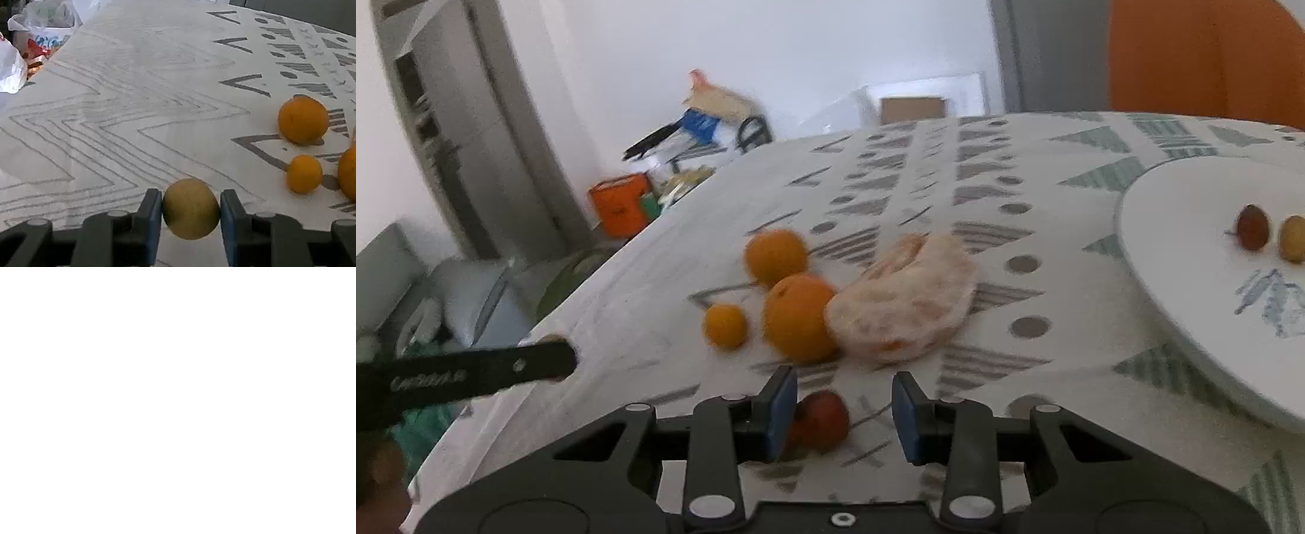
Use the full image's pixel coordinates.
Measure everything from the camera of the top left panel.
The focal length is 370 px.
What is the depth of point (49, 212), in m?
0.18
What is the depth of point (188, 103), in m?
0.28
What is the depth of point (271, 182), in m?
0.23
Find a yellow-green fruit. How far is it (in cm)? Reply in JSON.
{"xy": [191, 209], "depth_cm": 14.0}
